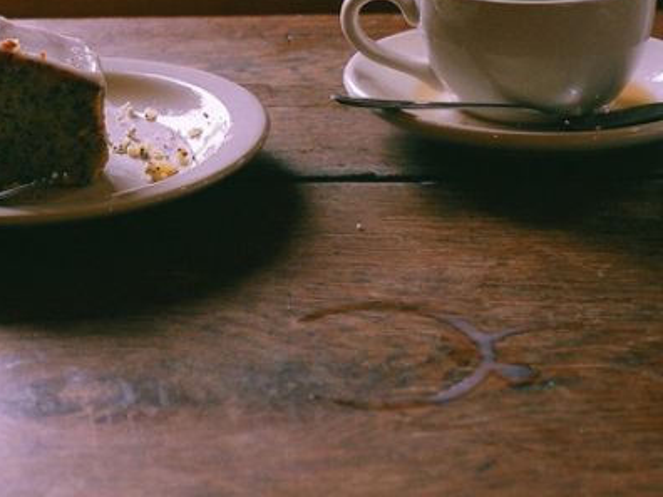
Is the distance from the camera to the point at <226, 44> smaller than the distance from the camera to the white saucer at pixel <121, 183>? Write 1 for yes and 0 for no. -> 0
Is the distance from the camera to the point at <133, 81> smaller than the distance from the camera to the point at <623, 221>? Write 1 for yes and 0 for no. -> 0
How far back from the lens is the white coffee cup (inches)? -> 29.7
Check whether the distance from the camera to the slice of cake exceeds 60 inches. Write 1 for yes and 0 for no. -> 0
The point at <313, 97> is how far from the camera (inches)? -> 33.1
